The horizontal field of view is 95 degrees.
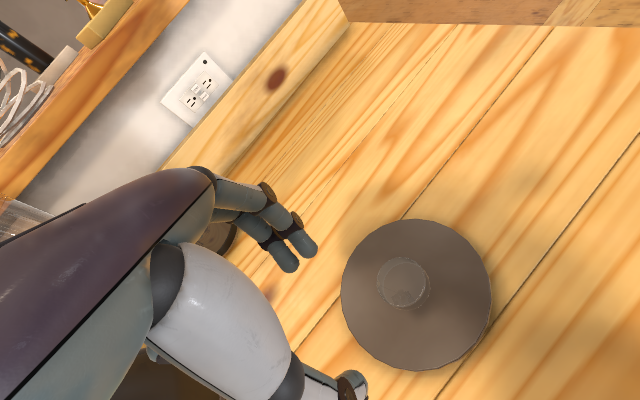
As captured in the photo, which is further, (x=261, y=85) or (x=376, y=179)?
(x=261, y=85)

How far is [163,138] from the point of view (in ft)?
1.720

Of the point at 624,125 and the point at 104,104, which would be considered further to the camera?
the point at 104,104

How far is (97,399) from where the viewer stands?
0.178 ft

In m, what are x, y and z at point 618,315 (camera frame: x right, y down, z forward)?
(0.218, 0.084, 0.215)

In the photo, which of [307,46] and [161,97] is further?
[307,46]

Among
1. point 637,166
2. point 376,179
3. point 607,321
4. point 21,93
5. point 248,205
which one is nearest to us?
point 248,205

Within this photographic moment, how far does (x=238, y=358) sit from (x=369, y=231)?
0.949 feet

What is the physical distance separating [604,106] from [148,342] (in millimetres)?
404

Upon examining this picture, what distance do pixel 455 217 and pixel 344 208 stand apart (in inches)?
5.46

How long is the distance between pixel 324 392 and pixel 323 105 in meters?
0.486

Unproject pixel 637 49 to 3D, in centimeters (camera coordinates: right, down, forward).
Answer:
(31.8, -15.1, 29.5)

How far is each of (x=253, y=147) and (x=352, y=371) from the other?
1.658 feet

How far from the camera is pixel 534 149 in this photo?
0.302m

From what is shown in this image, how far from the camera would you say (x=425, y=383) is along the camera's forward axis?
0.257m

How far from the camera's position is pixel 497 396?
0.228m

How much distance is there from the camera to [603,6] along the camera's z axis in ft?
4.398

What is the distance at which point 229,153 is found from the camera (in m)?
0.585

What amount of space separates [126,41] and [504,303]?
55.0cm

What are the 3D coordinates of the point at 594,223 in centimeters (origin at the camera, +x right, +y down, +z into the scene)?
(23.1, 2.0, 24.7)

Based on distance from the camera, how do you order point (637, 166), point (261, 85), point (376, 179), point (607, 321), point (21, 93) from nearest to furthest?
1. point (607, 321)
2. point (637, 166)
3. point (376, 179)
4. point (21, 93)
5. point (261, 85)

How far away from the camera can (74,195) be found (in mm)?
484

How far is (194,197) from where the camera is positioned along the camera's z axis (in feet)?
0.333
